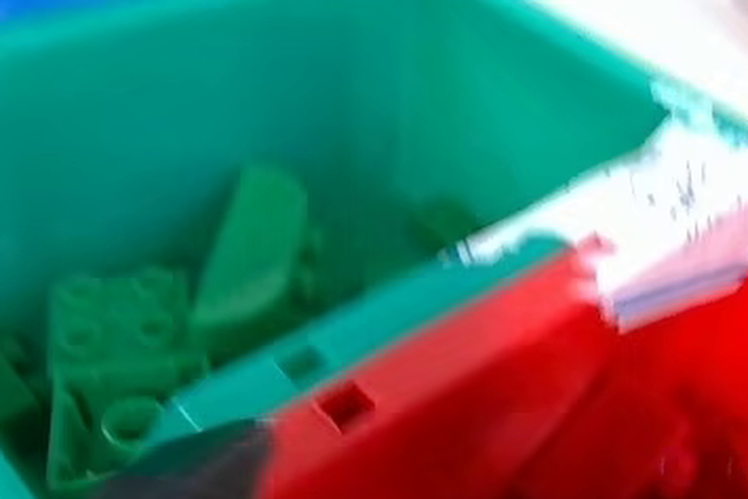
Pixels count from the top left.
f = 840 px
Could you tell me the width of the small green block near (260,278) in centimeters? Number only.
2.6

